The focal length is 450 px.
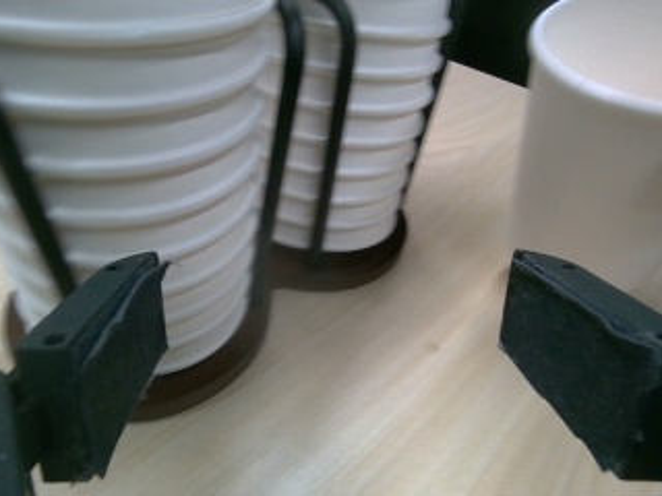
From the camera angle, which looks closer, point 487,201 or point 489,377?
point 489,377

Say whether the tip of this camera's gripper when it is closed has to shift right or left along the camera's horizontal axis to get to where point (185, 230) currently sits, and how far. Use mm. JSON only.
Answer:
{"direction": "left", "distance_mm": 40}

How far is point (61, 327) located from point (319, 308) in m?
0.15

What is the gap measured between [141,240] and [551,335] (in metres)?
0.10

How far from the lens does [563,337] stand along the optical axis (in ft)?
0.28

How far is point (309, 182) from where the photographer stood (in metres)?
0.19

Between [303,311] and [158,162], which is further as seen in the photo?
[303,311]

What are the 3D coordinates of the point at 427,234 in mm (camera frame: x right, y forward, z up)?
(56, 270, 8)

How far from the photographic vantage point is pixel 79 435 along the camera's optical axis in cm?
6.3

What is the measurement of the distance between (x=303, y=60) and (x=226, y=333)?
102mm

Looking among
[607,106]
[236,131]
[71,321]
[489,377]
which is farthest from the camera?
[489,377]

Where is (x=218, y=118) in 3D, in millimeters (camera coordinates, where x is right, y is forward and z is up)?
(-28, 110, 32)

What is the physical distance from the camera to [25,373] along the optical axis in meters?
0.06

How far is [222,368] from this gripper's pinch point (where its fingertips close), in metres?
0.08

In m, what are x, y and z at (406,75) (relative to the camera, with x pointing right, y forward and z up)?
(0.028, 0.171, 0.065)

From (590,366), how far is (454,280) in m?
0.17

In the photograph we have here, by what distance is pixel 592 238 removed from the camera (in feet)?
0.59

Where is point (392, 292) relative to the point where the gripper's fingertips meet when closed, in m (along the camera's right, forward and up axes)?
(0.031, 0.114, -0.015)

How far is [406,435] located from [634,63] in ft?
0.57

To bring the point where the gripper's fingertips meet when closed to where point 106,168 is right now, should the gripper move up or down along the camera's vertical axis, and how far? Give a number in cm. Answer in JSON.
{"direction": "up", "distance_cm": 2.6}

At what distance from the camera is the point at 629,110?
14.0 centimetres

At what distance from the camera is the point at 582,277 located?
0.293ft

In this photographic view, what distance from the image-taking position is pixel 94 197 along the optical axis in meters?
0.10

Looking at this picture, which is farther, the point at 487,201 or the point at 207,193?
the point at 487,201

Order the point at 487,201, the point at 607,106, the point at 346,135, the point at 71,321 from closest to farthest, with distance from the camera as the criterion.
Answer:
the point at 71,321
the point at 607,106
the point at 346,135
the point at 487,201

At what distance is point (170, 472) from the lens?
144mm

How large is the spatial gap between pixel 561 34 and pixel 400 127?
6.9 cm
